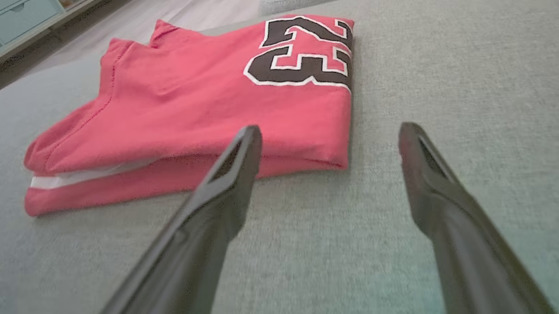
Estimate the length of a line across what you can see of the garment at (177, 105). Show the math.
True size ≈ 20.2 cm
Endpoints: (54, 125), (350, 79)
Apparent size = √((350 - 54)² + (125 - 79)²) = 300 px
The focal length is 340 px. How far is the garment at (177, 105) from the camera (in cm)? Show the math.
Depth = focal length × true size / apparent size = 340 × 20.2 / 300 = 22.9 cm
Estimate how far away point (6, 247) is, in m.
0.208
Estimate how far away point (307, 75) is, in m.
0.212
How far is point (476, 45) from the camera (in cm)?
24.0
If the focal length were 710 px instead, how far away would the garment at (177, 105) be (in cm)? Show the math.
Depth = focal length × true size / apparent size = 710 × 20.2 / 300 = 47.8 cm
